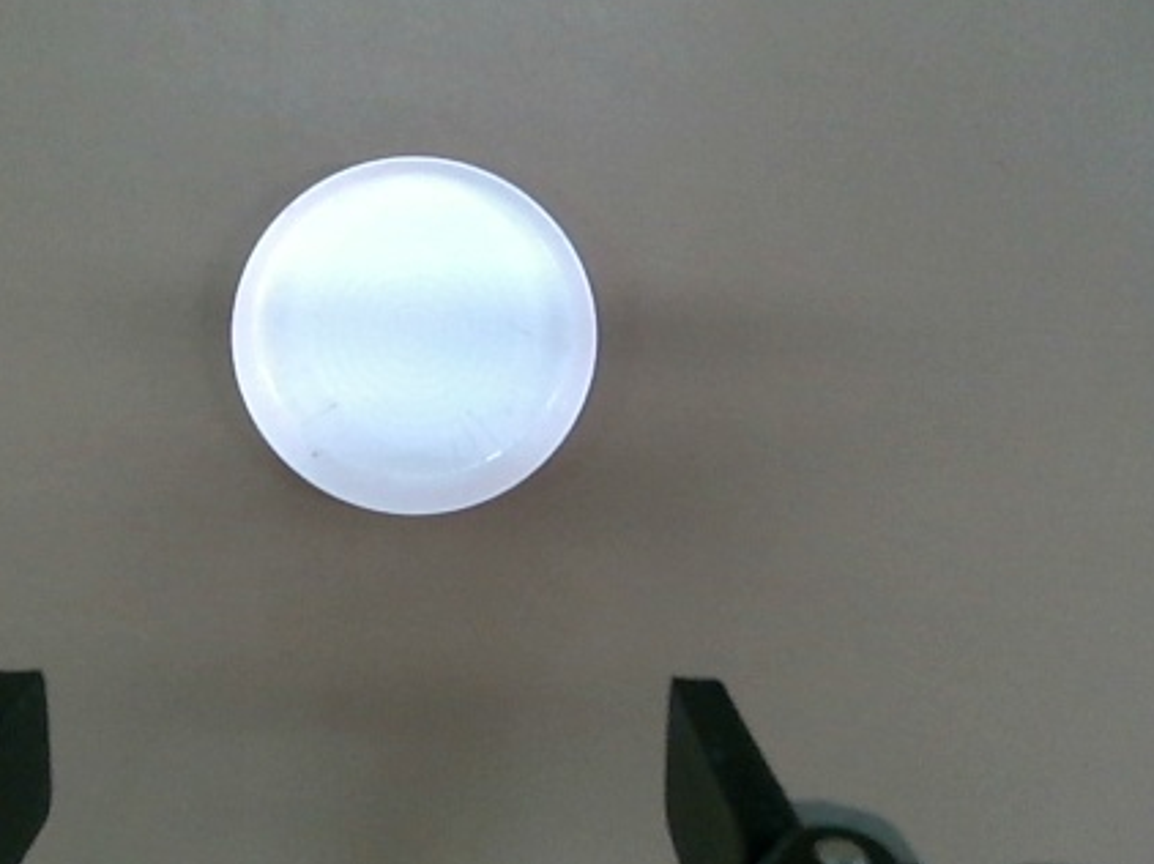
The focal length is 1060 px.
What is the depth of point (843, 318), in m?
0.552
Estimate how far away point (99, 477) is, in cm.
56.5
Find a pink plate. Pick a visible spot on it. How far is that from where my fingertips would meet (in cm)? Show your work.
Where the fingertips would meet: pixel (369, 704), depth ≈ 16.4 cm
Pink plate: pixel (414, 334), depth ≈ 54.7 cm
Forward = object depth − fingertip depth = 54.7 − 16.4 = 38.3 cm
Right of the fingertips ≈ -0.2 cm
Down from the fingertips ≈ -5.1 cm
Straight-line distance = √(forward² + right² + down²) = √(38.3² + (-0.2)² + (-5.1)²) = 38.6 cm
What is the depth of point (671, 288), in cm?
54.8
